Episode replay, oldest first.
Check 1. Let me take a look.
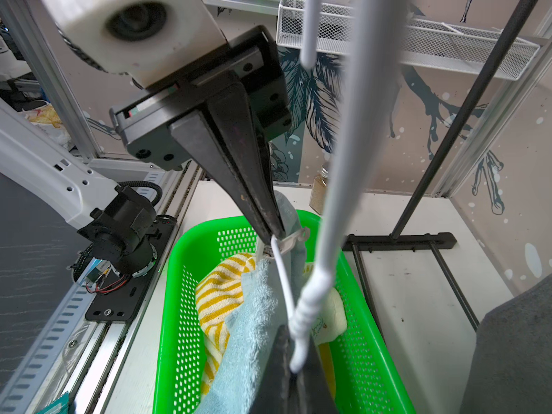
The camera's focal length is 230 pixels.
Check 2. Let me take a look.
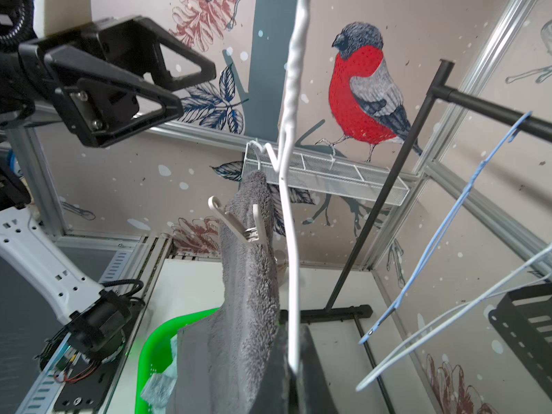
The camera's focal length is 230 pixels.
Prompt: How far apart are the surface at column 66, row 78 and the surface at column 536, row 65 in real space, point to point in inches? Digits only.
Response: 30.2

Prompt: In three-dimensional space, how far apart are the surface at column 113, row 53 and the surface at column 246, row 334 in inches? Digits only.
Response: 9.6

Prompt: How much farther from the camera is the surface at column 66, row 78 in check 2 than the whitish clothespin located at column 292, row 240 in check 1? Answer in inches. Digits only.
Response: 1.6

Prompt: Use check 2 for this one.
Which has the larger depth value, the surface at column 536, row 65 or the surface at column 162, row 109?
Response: surface at column 536, row 65

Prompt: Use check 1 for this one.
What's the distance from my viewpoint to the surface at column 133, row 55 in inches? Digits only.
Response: 3.7

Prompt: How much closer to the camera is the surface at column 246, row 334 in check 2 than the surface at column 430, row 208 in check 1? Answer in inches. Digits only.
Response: 17.2

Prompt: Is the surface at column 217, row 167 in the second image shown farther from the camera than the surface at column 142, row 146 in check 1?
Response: Yep.

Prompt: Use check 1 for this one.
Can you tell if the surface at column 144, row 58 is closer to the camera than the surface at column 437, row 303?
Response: Yep.

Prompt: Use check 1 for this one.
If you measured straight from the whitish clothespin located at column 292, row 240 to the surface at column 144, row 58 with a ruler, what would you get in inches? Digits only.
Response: 4.2

